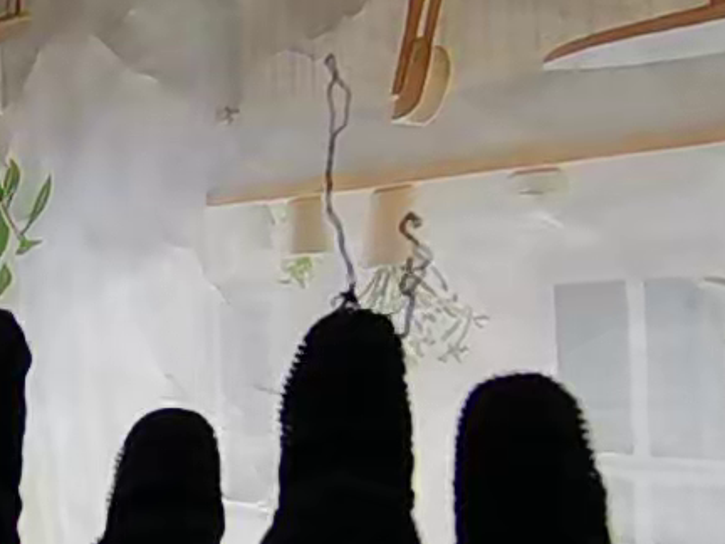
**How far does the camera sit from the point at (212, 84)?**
66 cm

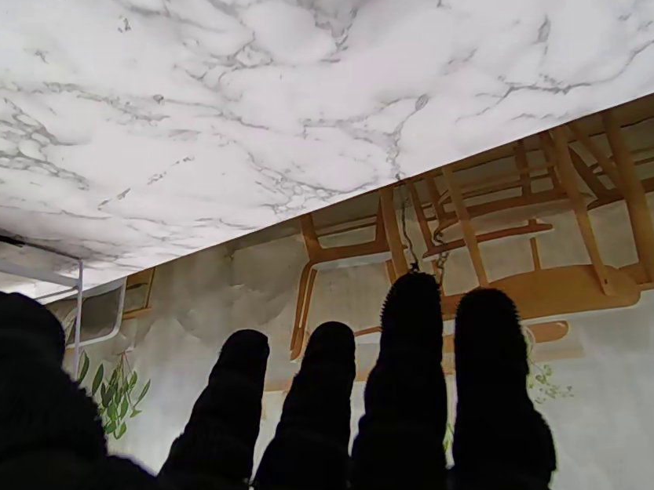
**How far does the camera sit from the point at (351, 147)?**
32 cm

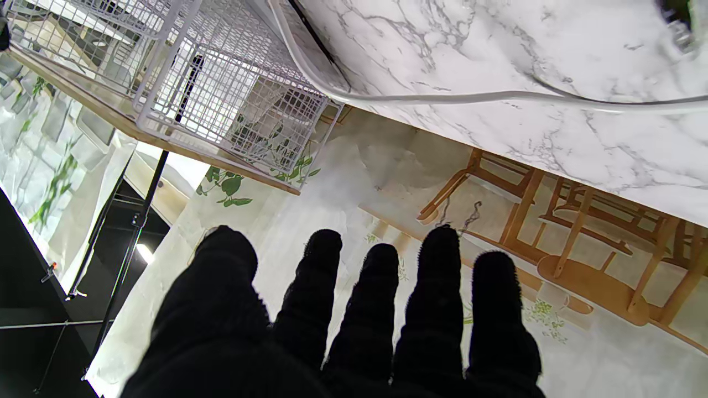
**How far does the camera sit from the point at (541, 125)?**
29 cm

